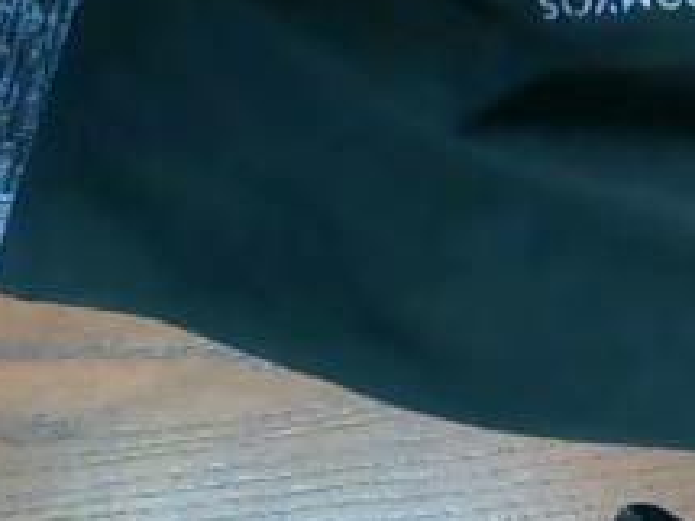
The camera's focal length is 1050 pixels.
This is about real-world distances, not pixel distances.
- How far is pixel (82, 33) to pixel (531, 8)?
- 102 mm.
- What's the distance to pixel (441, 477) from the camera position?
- 254 mm.
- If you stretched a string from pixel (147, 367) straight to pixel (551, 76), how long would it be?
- 115 mm.
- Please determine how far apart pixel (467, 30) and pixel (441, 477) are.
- 104 mm.
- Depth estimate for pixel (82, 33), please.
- 223 mm.
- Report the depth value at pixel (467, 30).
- 244 mm.
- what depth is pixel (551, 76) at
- 247 mm.
